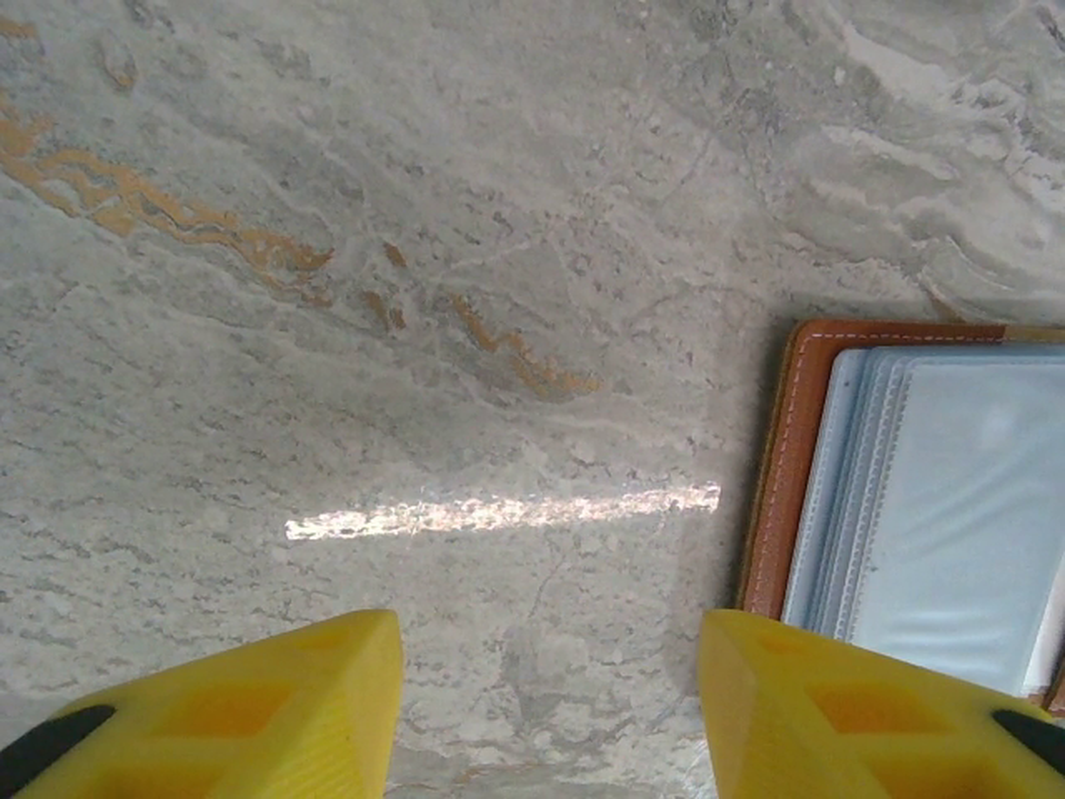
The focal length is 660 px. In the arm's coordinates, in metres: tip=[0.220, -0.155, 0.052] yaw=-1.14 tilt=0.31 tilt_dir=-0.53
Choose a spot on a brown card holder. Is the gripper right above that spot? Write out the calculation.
Brown card holder: at (816, 342)
Spot straight below the gripper: (497, 521)
Error right in the image ≈ 0.062 m
Error up in the image ≈ 0.035 m
Image right, in the arm's axes = (cos(yaw), sin(yaw)) = (cos(-1.14), sin(-1.14)) = (0.418, -0.909)
Image up, in the arm's axes = (-sin(yaw), cos(yaw)) = (0.909, 0.418)
Move = error right · image right + error up · image up = 0.062 · (0.418, -0.909) + 0.035 · (0.909, 0.418) = (0.058, -0.042) m
Goal = tip + move = (0.220, -0.155) + (0.058, -0.042) = (0.278, -0.197) m
Distance to move = √(0.058² + (-0.042)²) = 0.072 m
Lined up (within 0.02 m)? 0.072 ≥ 0.02, so no
